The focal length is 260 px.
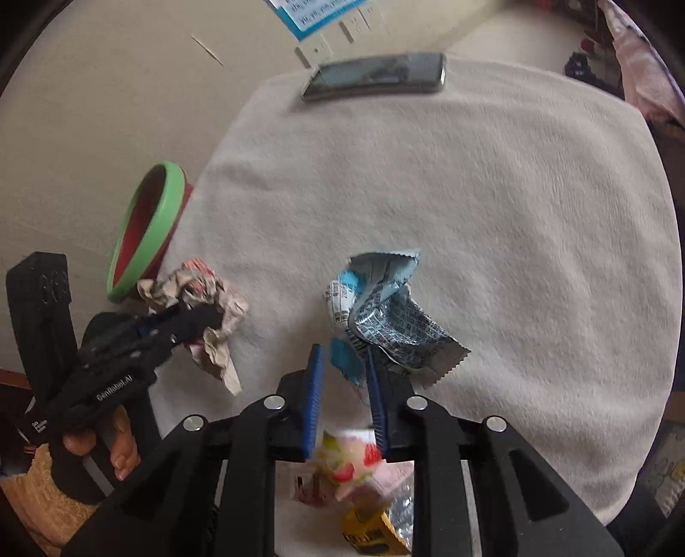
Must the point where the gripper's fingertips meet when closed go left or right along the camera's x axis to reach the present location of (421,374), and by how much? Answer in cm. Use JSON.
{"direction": "right", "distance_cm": 4.4}

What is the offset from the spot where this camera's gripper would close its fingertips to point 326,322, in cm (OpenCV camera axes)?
(-1.2, -1.5, 4.9)

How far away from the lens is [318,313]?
182 millimetres

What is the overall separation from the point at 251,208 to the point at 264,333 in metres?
0.122

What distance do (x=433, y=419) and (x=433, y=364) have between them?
2.30 inches

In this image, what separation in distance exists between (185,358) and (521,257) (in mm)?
306

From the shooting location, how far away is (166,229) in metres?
0.276

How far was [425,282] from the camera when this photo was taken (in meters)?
0.157

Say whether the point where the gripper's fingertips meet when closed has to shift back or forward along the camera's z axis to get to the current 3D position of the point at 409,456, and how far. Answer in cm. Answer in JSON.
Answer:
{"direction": "back", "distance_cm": 6.6}

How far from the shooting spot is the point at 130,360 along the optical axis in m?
0.099

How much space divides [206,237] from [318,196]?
140 mm

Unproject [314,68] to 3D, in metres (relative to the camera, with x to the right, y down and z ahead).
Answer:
(-0.039, -0.304, 0.267)

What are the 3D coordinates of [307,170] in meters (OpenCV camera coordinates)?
(-0.032, -0.106, 0.218)

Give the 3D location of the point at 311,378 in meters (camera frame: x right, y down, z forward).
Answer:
(-0.011, 0.031, 0.090)

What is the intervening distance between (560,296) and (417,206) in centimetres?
11.3

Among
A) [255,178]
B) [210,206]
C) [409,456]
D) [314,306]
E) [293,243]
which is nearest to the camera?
[409,456]

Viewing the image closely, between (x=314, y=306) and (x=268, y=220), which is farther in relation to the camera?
(x=268, y=220)

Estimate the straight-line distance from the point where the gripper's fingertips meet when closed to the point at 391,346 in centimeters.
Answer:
2.5

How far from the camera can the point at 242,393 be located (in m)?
0.195

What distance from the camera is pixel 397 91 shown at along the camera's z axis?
19.8 centimetres

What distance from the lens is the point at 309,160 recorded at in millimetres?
220

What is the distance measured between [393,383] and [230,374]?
147 millimetres

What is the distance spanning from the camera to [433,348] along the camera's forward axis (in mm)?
119

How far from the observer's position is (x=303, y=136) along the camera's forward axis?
233 mm

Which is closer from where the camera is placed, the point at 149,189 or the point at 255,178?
the point at 255,178

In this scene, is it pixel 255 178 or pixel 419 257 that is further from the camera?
pixel 255 178

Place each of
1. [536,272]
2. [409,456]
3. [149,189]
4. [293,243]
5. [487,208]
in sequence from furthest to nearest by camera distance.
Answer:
[149,189]
[293,243]
[487,208]
[536,272]
[409,456]
